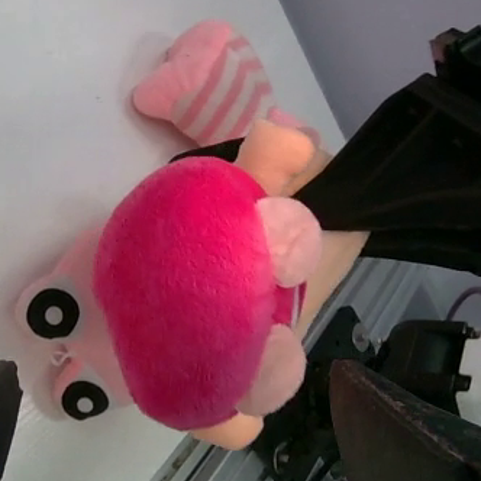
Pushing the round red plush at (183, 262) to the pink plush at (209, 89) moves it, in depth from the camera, farther
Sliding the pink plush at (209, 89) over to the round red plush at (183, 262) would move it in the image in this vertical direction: down.
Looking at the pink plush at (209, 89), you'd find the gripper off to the left in this shot.
